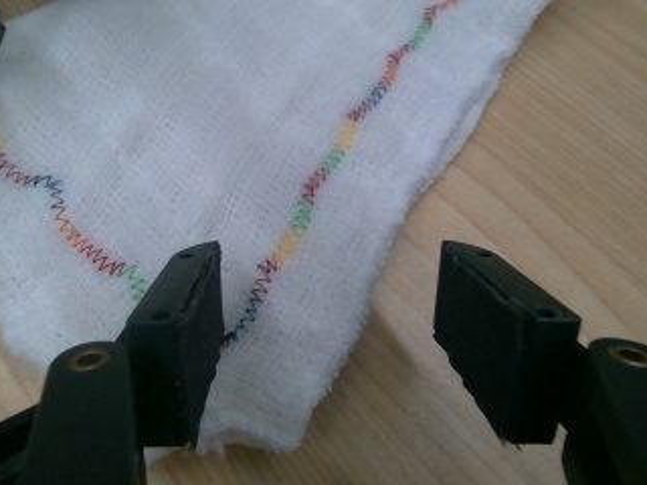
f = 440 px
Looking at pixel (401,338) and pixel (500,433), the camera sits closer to pixel (500,433).
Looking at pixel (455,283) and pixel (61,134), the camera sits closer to pixel (455,283).
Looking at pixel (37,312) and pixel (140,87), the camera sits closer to pixel (37,312).
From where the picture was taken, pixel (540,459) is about 11.5 cm away.
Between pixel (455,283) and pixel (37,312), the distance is 10.2 cm.
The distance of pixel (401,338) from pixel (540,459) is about 4.5 cm.
